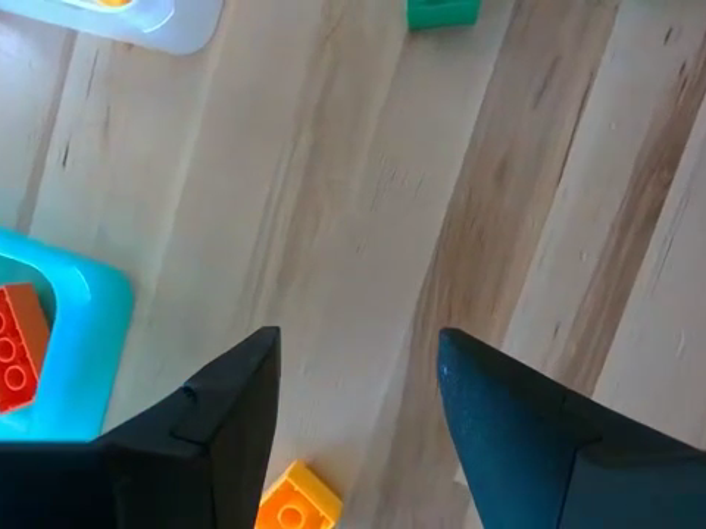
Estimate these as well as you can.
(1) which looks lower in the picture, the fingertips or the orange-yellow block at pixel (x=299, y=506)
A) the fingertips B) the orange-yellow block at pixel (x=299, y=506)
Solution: B)
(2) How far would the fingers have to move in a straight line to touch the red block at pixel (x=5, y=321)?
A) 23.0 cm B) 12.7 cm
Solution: A)
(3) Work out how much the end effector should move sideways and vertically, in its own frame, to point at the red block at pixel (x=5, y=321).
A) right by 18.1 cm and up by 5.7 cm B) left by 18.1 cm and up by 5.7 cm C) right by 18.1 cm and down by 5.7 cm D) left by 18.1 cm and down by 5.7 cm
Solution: D)
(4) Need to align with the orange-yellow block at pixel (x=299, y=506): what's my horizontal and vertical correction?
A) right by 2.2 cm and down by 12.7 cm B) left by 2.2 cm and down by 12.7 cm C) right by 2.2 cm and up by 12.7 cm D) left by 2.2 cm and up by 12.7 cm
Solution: B)
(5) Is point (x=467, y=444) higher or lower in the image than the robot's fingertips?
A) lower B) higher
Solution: A)
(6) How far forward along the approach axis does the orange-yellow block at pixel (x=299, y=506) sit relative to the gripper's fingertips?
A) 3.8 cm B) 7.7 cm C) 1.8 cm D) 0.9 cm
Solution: B)
